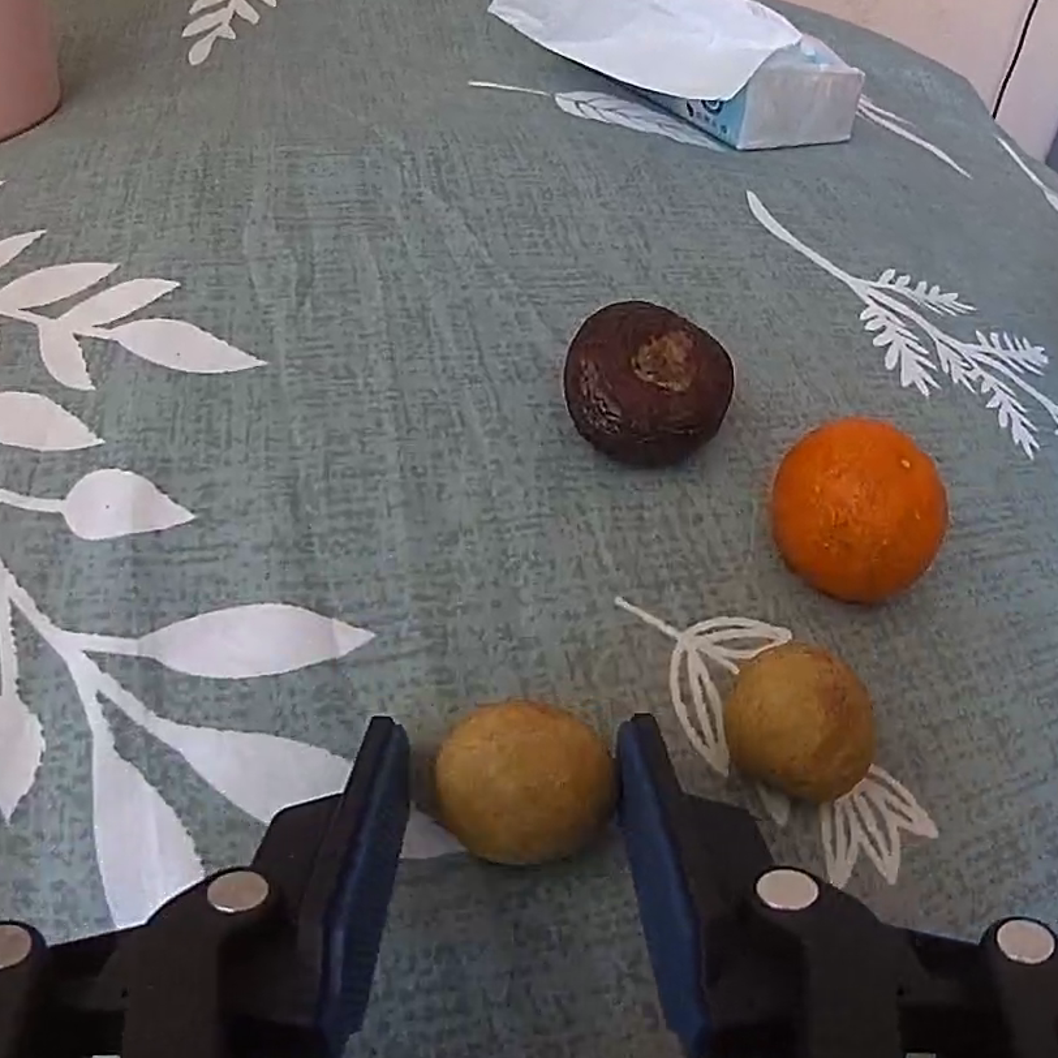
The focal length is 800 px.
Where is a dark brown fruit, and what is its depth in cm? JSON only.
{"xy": [646, 382], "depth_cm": 17.1}
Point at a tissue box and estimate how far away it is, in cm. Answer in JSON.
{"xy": [798, 94], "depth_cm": 29.6}
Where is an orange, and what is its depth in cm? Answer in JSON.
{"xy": [856, 494], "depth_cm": 14.8}
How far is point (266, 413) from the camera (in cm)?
17.4
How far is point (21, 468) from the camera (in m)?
0.153
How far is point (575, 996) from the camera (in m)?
0.108
